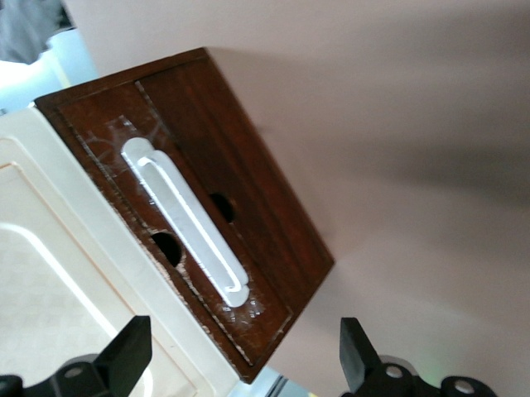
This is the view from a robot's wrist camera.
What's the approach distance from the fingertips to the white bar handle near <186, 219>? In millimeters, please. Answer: 171 millimeters from the fingertips.
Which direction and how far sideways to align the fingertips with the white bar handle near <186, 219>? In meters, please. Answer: It comes to 0.070 meters to the left.
